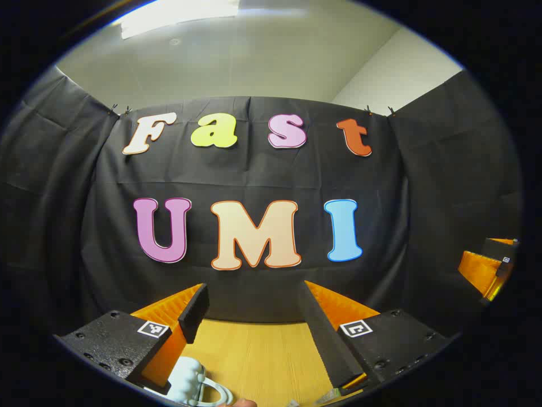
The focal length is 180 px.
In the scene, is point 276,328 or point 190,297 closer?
point 190,297

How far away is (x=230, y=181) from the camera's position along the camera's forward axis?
0.72 m

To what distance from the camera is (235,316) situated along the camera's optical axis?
0.63 meters

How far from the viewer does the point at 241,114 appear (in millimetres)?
855

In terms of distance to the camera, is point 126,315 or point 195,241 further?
point 195,241

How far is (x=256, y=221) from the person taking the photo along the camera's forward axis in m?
0.69

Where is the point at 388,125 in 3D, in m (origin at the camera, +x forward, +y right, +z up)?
(0.910, 0.799, 0.587)

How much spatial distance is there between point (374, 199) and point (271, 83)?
82.80 inches

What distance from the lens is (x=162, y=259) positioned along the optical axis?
2.046 feet

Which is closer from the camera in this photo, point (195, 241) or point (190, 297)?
point (190, 297)

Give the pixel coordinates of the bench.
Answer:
[255, 356]

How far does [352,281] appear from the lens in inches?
26.65

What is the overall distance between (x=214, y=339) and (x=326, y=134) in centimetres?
118.3

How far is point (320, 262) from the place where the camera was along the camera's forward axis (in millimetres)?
685

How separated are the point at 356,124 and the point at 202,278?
1215 millimetres

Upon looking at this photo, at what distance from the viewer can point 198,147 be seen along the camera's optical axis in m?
0.77

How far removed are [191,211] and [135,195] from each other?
0.31 meters

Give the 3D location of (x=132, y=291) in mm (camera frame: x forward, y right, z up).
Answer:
(598, -674, -500)
